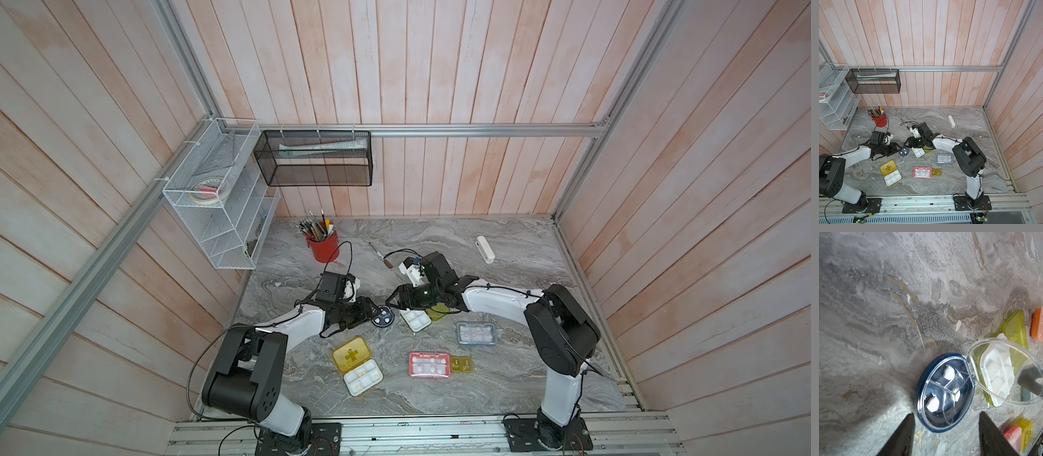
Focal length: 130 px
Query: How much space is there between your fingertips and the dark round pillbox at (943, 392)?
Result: 3.3 centimetres
